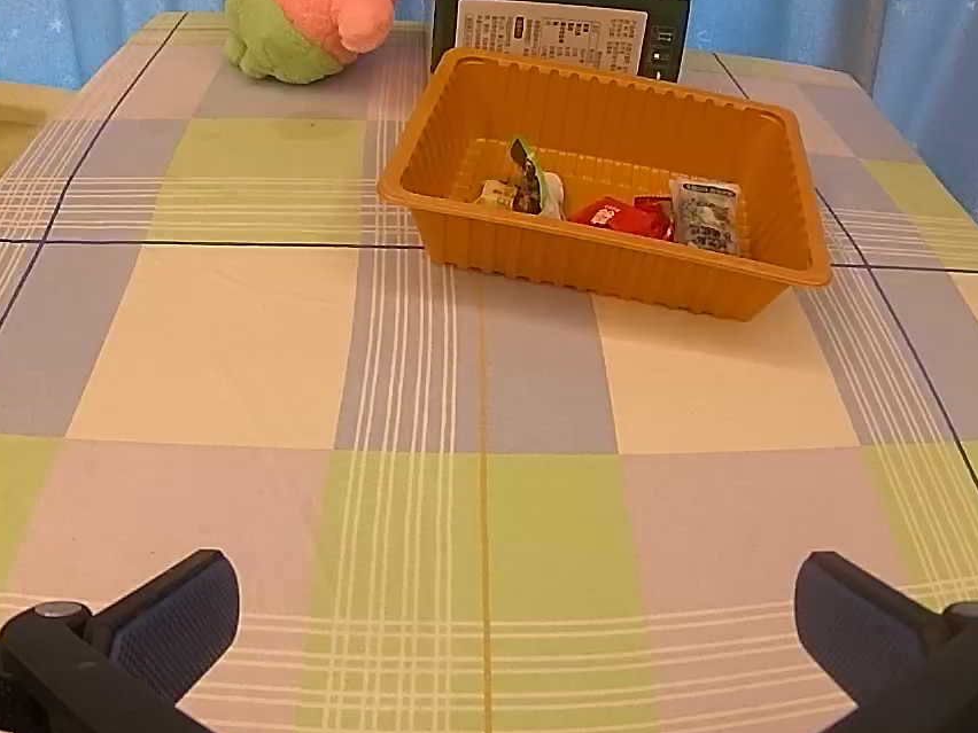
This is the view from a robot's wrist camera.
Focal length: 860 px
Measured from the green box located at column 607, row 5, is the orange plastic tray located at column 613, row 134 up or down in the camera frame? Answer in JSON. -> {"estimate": "down"}
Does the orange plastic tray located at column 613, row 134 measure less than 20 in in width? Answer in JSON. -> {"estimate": true}
